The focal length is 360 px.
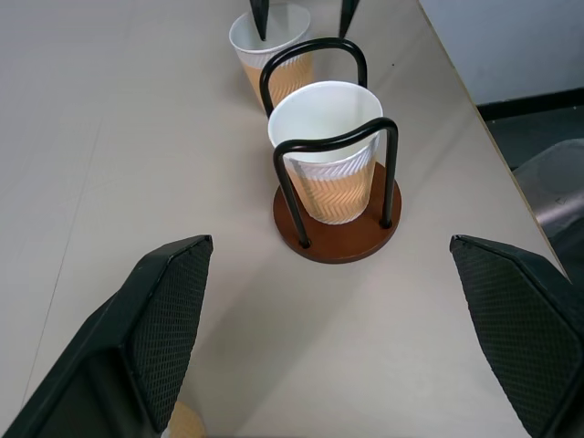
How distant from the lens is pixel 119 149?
38.8 centimetres

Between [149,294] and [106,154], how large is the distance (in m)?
0.374

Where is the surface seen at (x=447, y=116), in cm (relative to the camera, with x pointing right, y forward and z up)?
(14.2, 32.8, 9.7)

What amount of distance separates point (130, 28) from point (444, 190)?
485 mm

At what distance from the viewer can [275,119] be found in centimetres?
23.2

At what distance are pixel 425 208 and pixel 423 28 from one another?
231 mm

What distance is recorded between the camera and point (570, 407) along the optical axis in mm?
62

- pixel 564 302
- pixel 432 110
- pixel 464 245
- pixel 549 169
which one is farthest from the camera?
pixel 549 169

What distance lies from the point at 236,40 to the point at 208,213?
0.504ft

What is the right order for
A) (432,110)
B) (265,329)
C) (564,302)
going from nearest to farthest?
(564,302)
(265,329)
(432,110)

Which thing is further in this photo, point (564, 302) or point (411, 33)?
point (411, 33)

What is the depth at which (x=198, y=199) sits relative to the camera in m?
0.332

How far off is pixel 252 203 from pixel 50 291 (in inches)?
7.65

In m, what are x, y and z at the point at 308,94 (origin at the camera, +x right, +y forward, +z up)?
(0.011, 0.244, 0.086)

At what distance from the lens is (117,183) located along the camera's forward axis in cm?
36.2

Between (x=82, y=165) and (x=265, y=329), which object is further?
(x=82, y=165)

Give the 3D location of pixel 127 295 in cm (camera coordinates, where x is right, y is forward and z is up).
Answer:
(-3.1, 6.7, -1.4)

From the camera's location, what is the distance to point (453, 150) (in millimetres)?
309

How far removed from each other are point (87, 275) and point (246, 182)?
0.164 meters

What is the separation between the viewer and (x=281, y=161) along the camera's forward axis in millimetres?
201

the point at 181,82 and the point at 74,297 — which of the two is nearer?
the point at 74,297

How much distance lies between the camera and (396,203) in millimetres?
287

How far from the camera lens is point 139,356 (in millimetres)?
62
